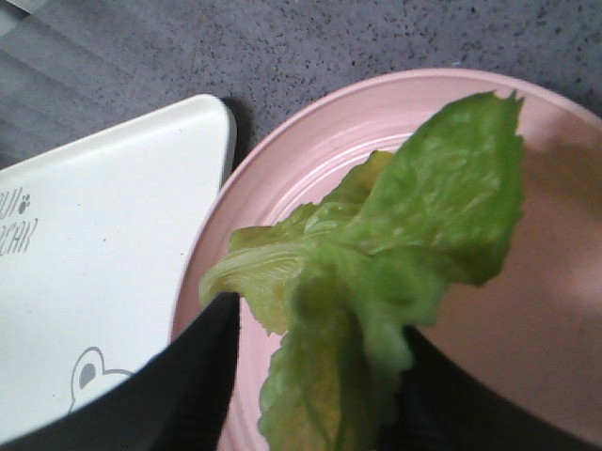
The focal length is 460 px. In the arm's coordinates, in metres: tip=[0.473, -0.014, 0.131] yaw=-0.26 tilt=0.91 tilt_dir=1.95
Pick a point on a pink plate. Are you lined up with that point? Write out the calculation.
Pink plate: at (523, 333)
Where the gripper would land if it went straight down: (300, 327)
Error right in the image ≈ 0.039 m
Error up in the image ≈ 0.002 m
Image right, in the arm's axes = (cos(yaw), sin(yaw)) = (cos(-0.26), sin(-0.26)) = (0.966, -0.257)
Image up, in the arm's axes = (-sin(yaw), cos(yaw)) = (0.257, 0.966)
Move = error right × image right + error up × image up = 0.039 × (0.966, -0.257) + 0.002 × (0.257, 0.966) = (0.038, -0.008) m
New position = tip + move = (0.473, -0.014) + (0.038, -0.008) = (0.511, -0.022) m
Distance to move = √(0.038² + (-0.008)²) = 0.039 m
Lined up (within 0.02 m)? 0.039 ≥ 0.02, so no
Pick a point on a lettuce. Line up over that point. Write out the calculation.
Lettuce: at (360, 265)
Where the gripper would land if it went straight down: (300, 327)
Error right in the image ≈ 0.021 m
Error up in the image ≈ 0.013 m
Image right, in the arm's axes = (cos(yaw), sin(yaw)) = (cos(-0.26), sin(-0.26)) = (0.966, -0.257)
Image up, in the arm's axes = (-sin(yaw), cos(yaw)) = (0.257, 0.966)
Move = error right × image right + error up × image up = 0.021 × (0.966, -0.257) + 0.013 × (0.257, 0.966) = (0.024, 0.007) m
New position = tip + move = (0.473, -0.014) + (0.024, 0.007) = (0.497, -0.007) m
Distance to move = √(0.024² + 0.007²) = 0.025 m
Lined up before moving (within 0.02 m)? 0.025 ≥ 0.02, so no
